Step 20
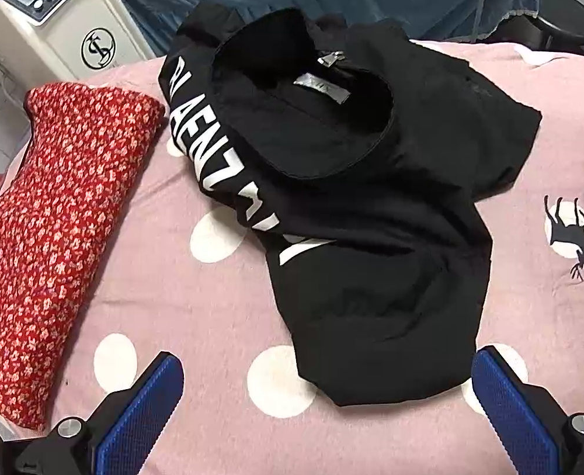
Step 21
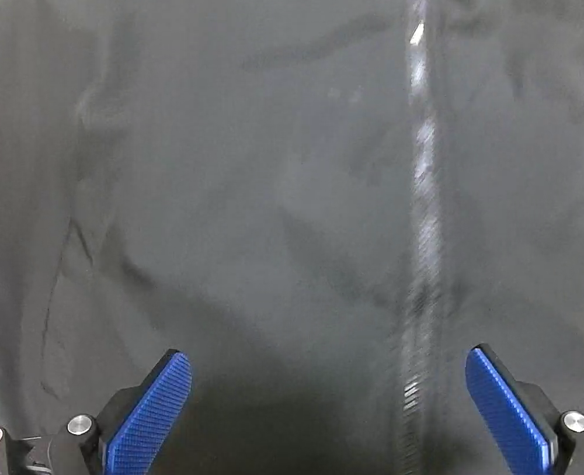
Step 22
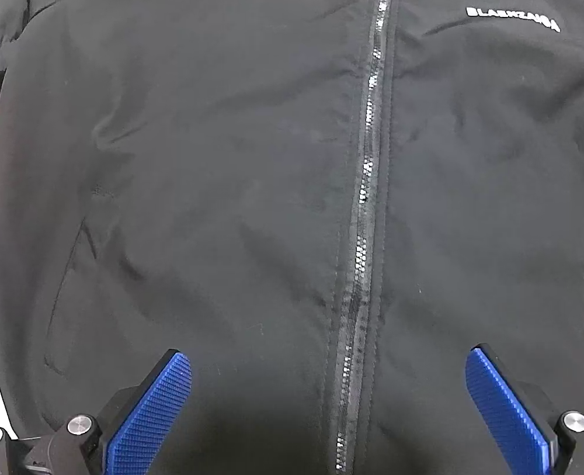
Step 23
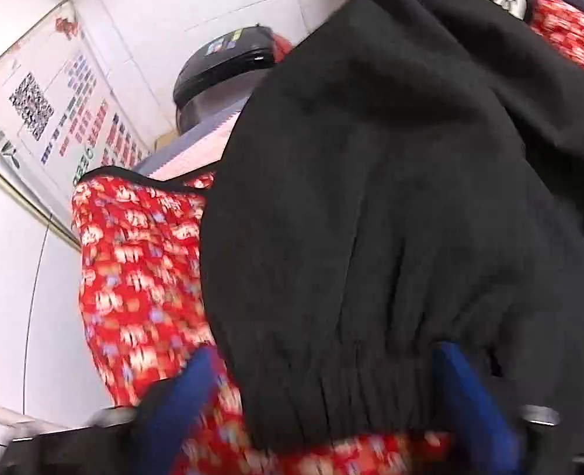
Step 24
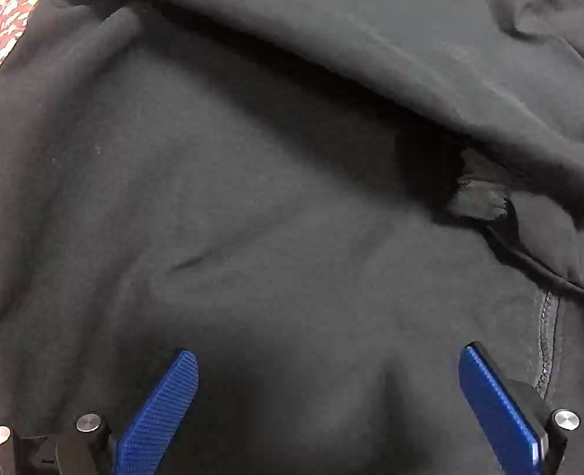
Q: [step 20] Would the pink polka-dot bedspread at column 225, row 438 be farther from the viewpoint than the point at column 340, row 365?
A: yes
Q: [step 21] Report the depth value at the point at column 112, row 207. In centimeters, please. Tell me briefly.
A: Close to 19.7 cm.
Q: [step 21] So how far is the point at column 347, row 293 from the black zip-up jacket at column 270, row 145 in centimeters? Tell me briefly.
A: Just about 8.8 cm.
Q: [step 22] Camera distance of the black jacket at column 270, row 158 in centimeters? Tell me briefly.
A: It's about 24.8 cm away.
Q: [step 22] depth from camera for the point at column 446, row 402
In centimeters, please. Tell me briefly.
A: Roughly 18.8 cm from the viewpoint.
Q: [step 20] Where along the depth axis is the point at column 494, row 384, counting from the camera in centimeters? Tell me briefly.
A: About 8.8 cm from the camera.
